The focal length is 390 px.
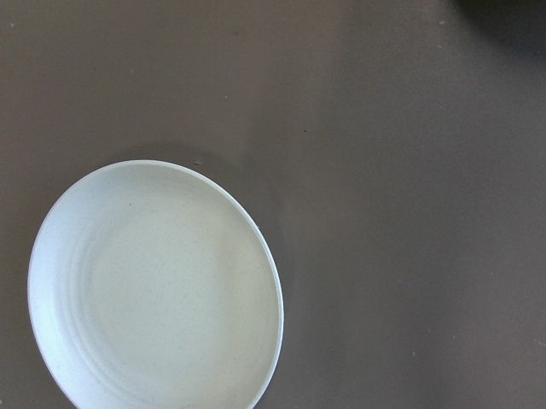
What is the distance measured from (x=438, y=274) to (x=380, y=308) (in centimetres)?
4.3

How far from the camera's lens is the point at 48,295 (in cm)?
31.3

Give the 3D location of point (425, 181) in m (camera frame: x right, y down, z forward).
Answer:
(0.094, -0.013, 0.245)

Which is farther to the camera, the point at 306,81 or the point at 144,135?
the point at 144,135

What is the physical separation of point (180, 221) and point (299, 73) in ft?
0.442

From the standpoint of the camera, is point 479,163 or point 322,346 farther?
point 322,346

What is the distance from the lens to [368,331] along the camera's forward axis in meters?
0.259

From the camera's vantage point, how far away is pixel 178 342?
29.9 centimetres

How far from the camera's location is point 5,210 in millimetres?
341

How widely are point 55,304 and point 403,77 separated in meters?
0.308

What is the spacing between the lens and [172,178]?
279mm

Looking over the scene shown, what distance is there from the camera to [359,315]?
26.0 centimetres

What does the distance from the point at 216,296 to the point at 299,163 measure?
11.3cm

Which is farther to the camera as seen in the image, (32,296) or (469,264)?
(32,296)

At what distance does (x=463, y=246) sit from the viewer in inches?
9.47

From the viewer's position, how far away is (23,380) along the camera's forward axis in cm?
34.8

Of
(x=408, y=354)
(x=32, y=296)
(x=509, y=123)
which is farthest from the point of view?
(x=32, y=296)

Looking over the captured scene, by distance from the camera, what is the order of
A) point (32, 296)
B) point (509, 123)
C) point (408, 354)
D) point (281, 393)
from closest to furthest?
point (509, 123), point (408, 354), point (281, 393), point (32, 296)

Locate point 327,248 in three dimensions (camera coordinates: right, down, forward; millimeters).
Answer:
(36, 30, 264)

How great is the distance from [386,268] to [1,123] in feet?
1.094

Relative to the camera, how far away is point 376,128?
0.251m

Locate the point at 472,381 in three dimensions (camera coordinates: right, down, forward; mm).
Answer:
(122, 110, 243)

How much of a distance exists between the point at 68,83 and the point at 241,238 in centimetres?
18.8
